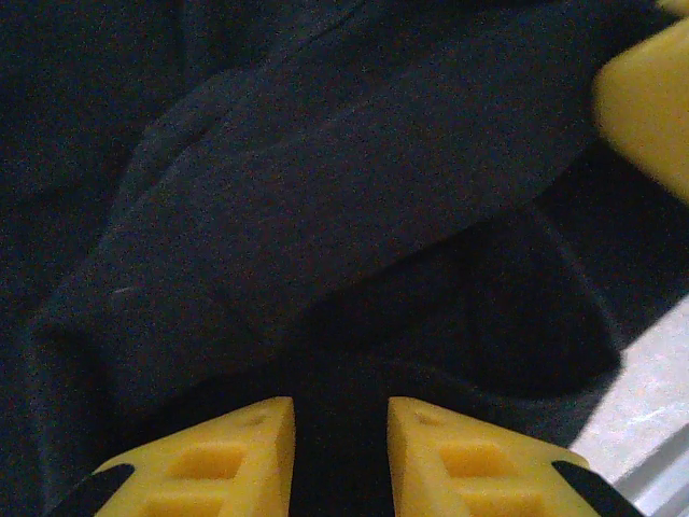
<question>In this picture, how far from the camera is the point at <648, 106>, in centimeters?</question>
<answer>7.2 centimeters</answer>
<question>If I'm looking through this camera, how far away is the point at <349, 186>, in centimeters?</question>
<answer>7.4 centimeters</answer>
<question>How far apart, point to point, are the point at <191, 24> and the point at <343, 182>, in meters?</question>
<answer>0.066 meters</answer>
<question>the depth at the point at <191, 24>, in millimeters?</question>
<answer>104 millimeters</answer>
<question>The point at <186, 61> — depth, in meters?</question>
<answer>0.105 meters</answer>
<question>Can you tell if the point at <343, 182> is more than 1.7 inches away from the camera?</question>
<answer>yep</answer>
